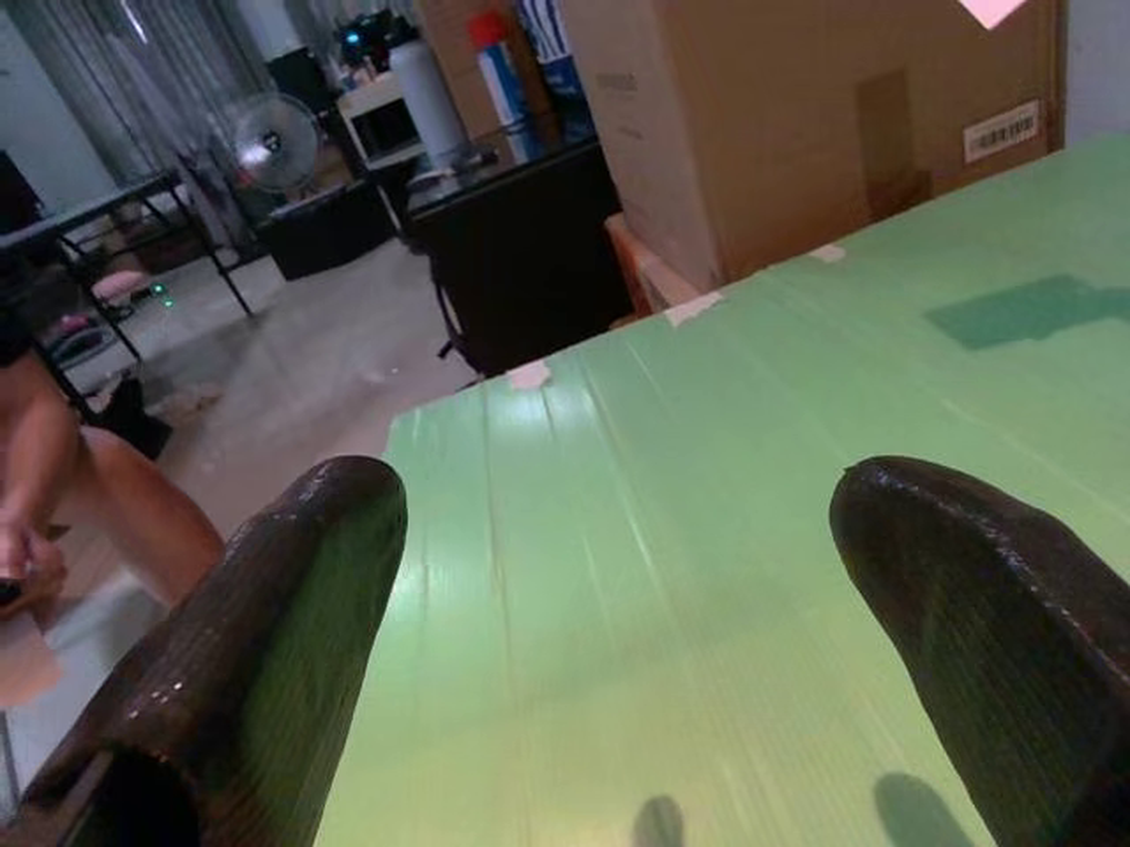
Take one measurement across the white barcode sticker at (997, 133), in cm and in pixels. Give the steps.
Physical span ≈ 7.0 cm
Edges: (964, 147), (1039, 117)
Apparent span = √((1039 − 964)² + (147 − 117)²) = 81 px
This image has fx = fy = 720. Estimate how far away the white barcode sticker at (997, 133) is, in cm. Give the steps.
Depth = focal length × physical span ÷ apparent span = 720 × 7.0 ÷ 81 = 62.2 cm
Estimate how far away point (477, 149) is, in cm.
112.5
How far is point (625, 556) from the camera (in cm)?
33.9
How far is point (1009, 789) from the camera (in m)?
0.070
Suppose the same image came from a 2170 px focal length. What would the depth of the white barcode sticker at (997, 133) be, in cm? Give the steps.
Depth = focal length × physical span ÷ apparent span = 2170 × 7.0 ÷ 81 = 187.5 cm
